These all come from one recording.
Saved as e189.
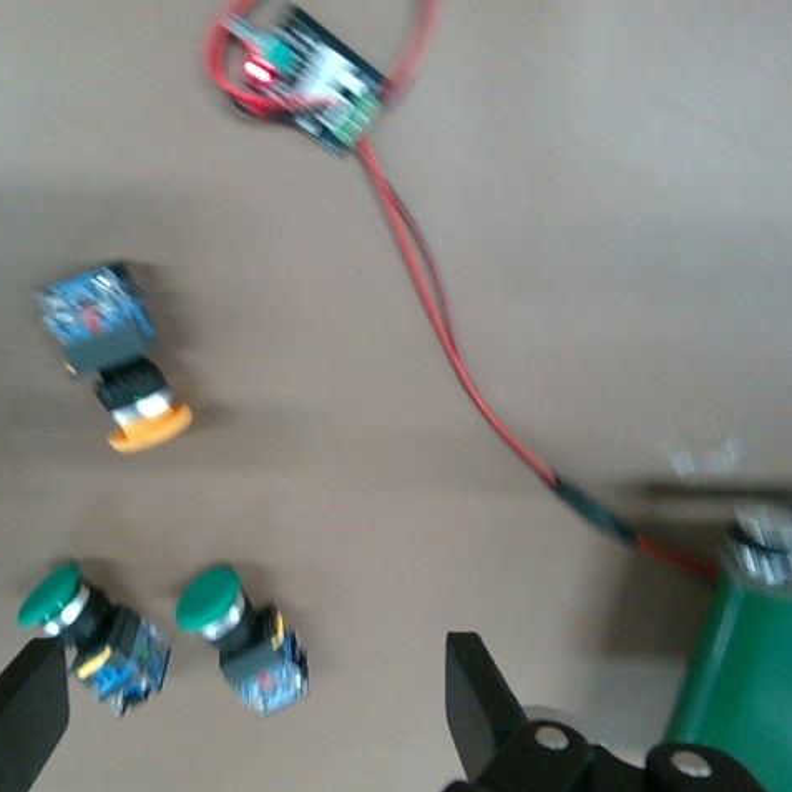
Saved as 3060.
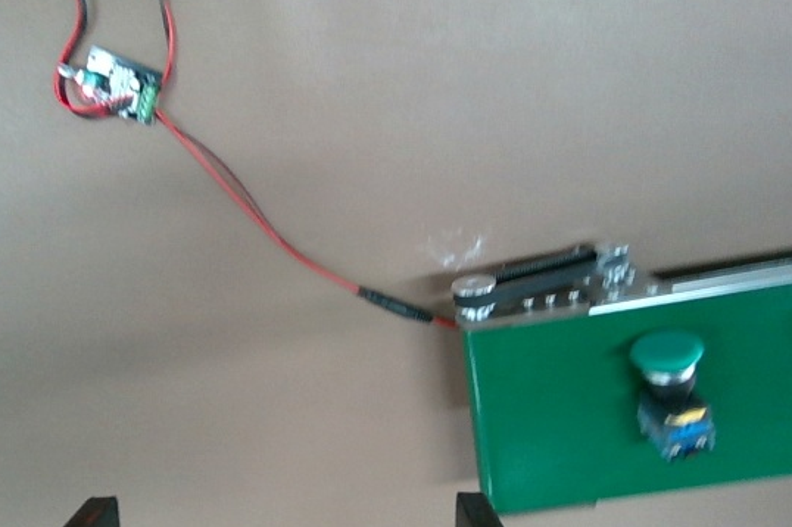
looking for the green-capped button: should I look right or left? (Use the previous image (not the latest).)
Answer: left
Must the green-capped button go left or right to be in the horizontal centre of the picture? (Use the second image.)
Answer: left
